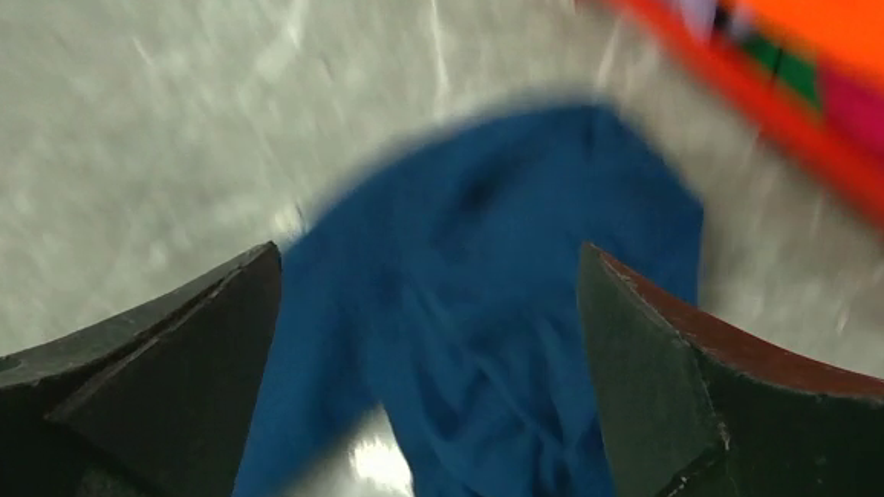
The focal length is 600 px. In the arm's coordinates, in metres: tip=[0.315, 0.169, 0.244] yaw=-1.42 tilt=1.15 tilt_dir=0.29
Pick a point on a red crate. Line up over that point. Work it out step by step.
Red crate: at (864, 181)
Spot straight below the gripper: (542, 304)
Error right in the image ≈ 0.148 m
Error up in the image ≈ 0.050 m
Image right, in the arm's axes = (cos(yaw), sin(yaw)) = (cos(-1.42), sin(-1.42)) = (0.150, -0.989)
Image up, in the arm's axes = (-sin(yaw), cos(yaw)) = (0.989, 0.150)
Move = error right × image right + error up × image up = 0.148 × (0.150, -0.989) + 0.050 × (0.989, 0.150) = (0.072, -0.139) m
Goal = tip + move = (0.315, 0.169) + (0.072, -0.139) = (0.387, 0.030) m
Distance to move = √(0.072² + (-0.139)²) = 0.157 m
Lined up before the move (within 0.02 m)? 0.157 ≥ 0.02, so no
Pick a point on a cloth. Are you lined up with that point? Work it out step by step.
Cloth: at (429, 289)
Spot straight below the gripper: (542, 304)
Error right in the image ≈ -0.062 m
Error up in the image ≈ 0.009 m
Image right, in the arm's axes = (cos(yaw), sin(yaw)) = (cos(-1.42), sin(-1.42)) = (0.150, -0.989)
Image up, in the arm's axes = (-sin(yaw), cos(yaw)) = (0.989, 0.150)
Move = error right × image right + error up × image up = -0.062 × (0.150, -0.989) + 0.009 × (0.989, 0.150) = (0.000, 0.063) m
Goal = tip + move = (0.315, 0.169) + (0.000, 0.063) = (0.315, 0.232) m
Distance to move = √(0.000² + 0.063²) = 0.063 m
Lined up (within 0.02 m)? 0.063 ≥ 0.02, so no
